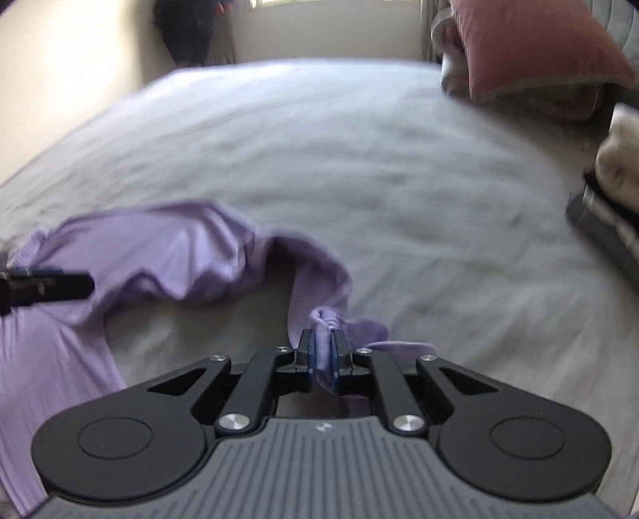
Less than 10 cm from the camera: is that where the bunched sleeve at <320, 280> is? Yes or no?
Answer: No.
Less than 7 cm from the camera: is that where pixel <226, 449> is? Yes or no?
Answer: Yes.
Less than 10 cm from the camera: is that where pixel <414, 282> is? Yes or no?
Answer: No.
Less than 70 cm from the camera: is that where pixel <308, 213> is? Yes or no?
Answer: Yes.
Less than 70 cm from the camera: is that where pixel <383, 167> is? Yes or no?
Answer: Yes.
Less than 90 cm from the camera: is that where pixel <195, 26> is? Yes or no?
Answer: No.
